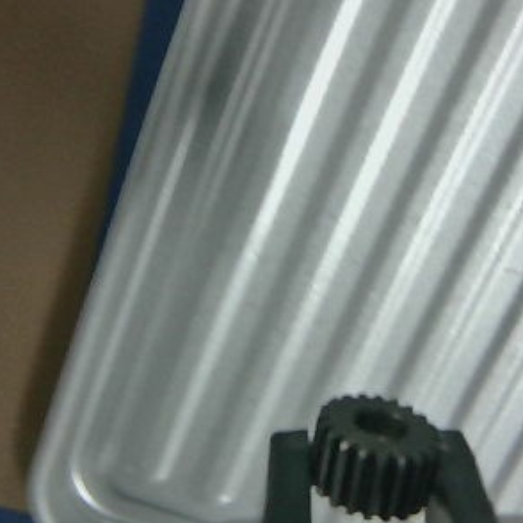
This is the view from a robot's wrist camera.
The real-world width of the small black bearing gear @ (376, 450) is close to 21 mm.
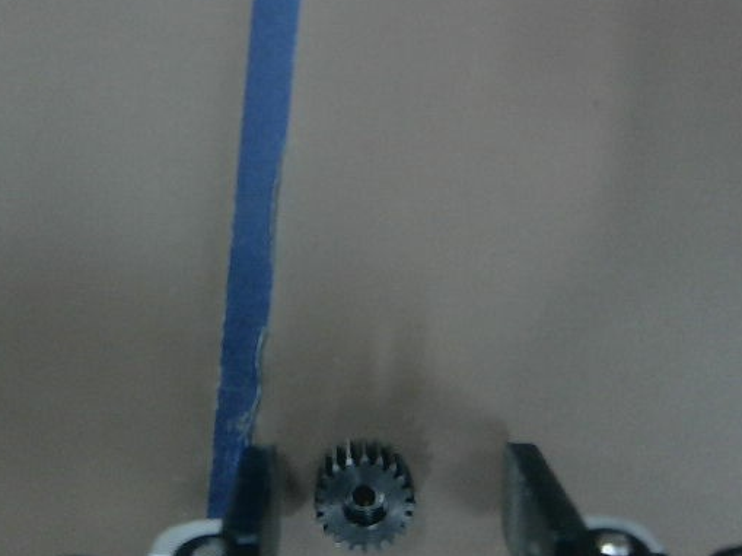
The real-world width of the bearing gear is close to 22 mm.
